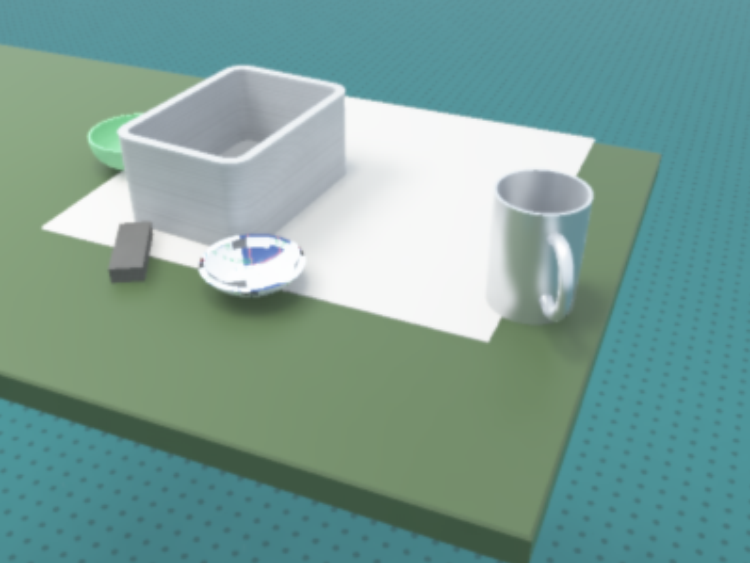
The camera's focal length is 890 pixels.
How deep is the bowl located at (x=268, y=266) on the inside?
Around 0.016 m.

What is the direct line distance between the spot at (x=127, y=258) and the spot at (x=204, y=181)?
Around 0.089 m.

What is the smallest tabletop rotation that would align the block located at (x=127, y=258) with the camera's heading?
Around 7 degrees.

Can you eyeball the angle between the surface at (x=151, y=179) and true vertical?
Around 0 degrees.

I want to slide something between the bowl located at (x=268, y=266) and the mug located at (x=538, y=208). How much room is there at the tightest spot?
Around 0.143 m.

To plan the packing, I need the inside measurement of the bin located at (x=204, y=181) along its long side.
Around 0.170 m.

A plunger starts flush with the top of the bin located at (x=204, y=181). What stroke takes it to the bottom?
Around 0.076 m.

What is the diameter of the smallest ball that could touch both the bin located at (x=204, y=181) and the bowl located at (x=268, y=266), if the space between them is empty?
Around 0.006 m.

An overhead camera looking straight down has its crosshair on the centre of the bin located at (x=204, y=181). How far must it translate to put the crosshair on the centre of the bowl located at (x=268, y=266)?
Around 0.154 m.

